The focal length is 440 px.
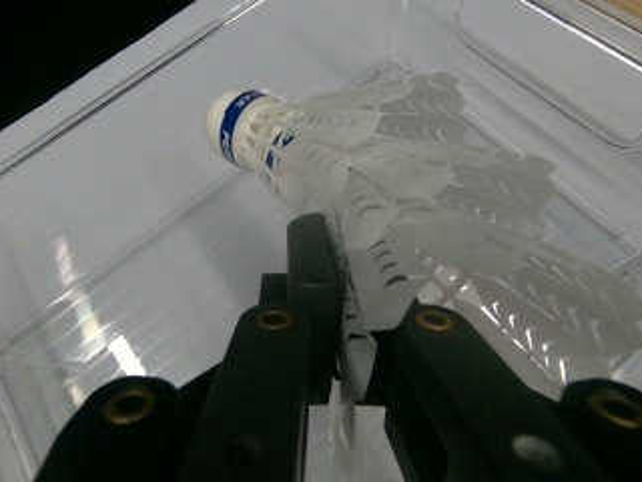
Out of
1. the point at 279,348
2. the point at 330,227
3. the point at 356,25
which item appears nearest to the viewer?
the point at 279,348

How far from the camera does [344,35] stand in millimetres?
250

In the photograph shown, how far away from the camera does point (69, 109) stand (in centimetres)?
25.4

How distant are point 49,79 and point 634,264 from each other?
332mm

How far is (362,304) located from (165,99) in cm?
21.2

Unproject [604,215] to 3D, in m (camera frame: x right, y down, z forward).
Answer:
(0.120, -0.011, 0.192)

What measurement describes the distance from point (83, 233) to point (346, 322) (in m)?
0.185

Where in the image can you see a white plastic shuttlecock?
(392, 189)

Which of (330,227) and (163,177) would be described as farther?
(163,177)

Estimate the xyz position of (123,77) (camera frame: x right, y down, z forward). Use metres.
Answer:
(-0.121, -0.100, 0.259)

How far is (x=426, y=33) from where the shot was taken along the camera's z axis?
0.799ft

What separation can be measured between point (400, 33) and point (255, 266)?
0.509 ft

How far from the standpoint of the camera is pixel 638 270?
182 mm

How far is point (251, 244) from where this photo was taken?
0.203 metres

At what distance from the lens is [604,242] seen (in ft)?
0.615

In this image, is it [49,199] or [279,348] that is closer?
[279,348]

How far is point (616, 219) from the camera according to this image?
191 millimetres

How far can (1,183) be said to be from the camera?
236 millimetres
